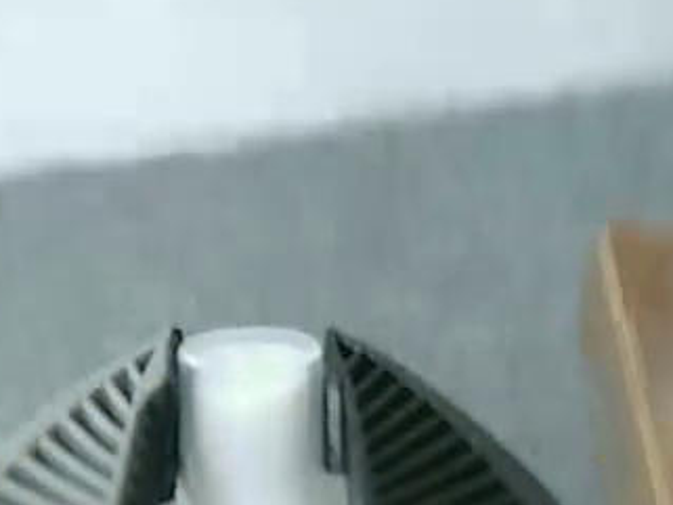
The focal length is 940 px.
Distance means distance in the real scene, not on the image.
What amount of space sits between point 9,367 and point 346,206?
19.7 centimetres

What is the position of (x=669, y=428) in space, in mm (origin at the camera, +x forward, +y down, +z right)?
(428, 77, 146)

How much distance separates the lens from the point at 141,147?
0.576 meters

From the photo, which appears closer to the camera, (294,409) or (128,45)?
(294,409)

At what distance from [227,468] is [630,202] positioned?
0.436m

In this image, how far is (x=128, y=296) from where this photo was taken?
0.498 m

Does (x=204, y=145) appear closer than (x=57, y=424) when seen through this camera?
No

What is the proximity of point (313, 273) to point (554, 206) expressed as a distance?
139mm

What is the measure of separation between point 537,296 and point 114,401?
1.310 feet

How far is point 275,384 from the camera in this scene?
0.123 meters

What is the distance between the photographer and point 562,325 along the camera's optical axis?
478mm

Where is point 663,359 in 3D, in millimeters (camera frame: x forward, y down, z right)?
(452, 49, 152)

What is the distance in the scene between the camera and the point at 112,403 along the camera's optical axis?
0.364 ft

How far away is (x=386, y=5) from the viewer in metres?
0.594

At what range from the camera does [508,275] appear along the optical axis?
0.497m

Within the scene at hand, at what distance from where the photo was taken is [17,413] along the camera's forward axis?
0.452m

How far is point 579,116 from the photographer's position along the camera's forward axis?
1.854 ft

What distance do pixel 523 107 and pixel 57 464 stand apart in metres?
0.508

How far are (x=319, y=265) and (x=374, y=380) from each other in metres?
0.389

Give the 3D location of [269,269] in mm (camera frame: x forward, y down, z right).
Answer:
(506, 9, -36)

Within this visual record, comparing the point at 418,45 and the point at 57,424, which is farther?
the point at 418,45
